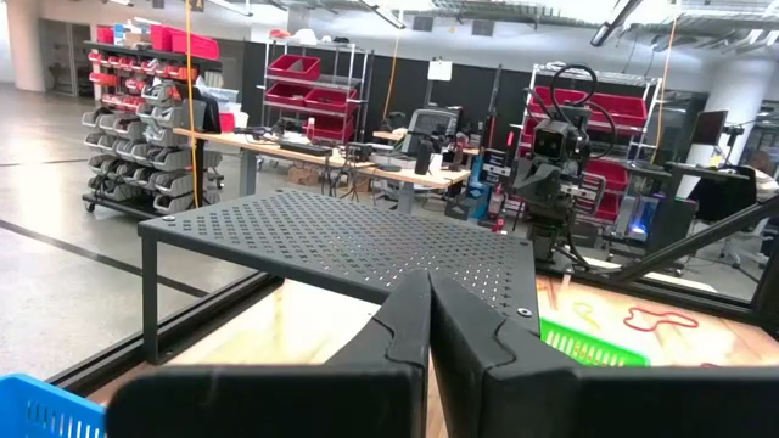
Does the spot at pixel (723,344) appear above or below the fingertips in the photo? below
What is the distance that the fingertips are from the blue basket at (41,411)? 28.7 centimeters
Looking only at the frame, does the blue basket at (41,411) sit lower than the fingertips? yes
